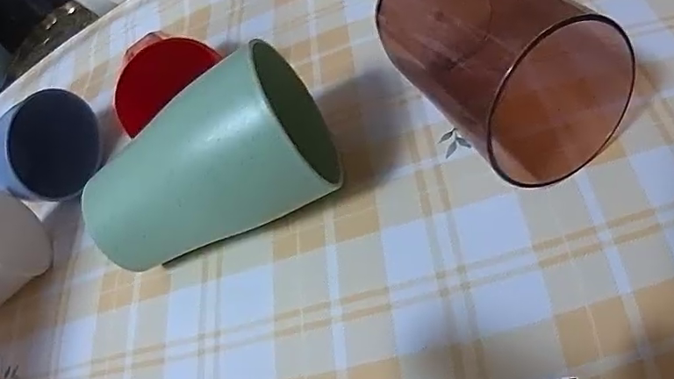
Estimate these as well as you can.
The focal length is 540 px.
To place the red cup @ [158, 67] at the blue cup @ [41, 151], the robot would have to move it horizontally to the left in the image.
Pushing the green cup @ [241, 146] to the blue cup @ [41, 151] moves it, in depth from the camera, farther
direction to move the green cup @ [241, 146] to reach the blue cup @ [41, 151], left or right: left
the on-screen vertical direction for getting the blue cup @ [41, 151] to the red cup @ [158, 67] is up
Vertical direction in the photo, the red cup @ [158, 67] to the green cup @ [241, 146]: down.
